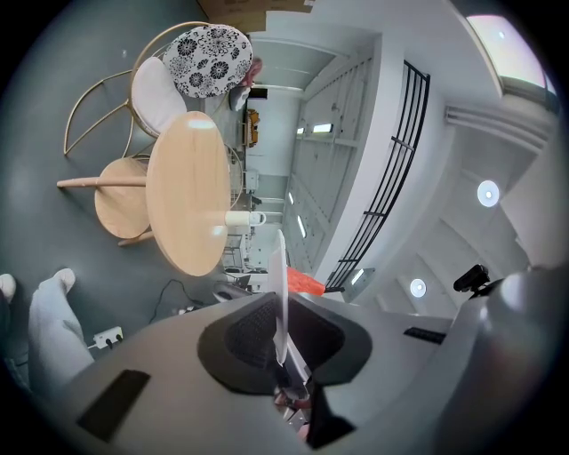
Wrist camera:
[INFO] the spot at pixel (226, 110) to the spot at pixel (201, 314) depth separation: 2.67 m
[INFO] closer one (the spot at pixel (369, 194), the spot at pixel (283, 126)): the spot at pixel (369, 194)
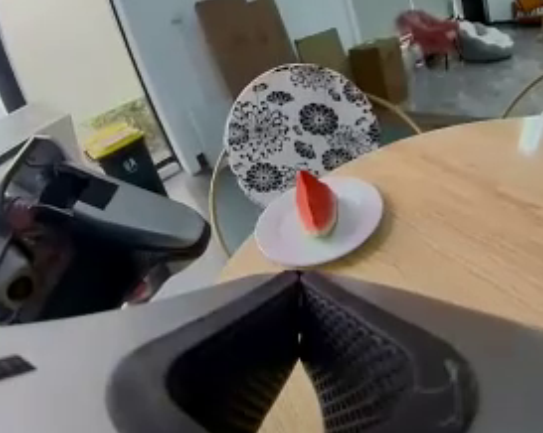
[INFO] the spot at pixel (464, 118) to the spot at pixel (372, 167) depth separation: 1.78 m
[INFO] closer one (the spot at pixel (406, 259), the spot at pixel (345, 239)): the spot at pixel (406, 259)
